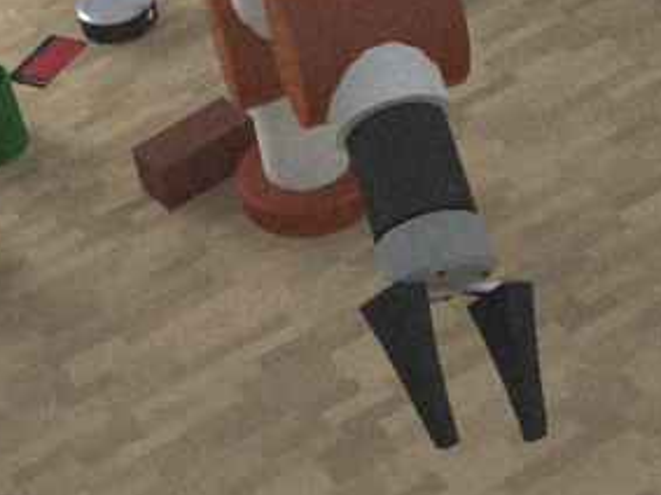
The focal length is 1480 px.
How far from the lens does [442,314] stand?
1222 millimetres

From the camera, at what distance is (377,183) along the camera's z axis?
0.915 m

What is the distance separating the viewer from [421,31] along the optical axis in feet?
3.068

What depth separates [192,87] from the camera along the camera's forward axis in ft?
4.935

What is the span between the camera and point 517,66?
1455 mm

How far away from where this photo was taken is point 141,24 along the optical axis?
1.572m

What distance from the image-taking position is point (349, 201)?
1.294 metres

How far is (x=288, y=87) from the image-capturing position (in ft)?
3.272
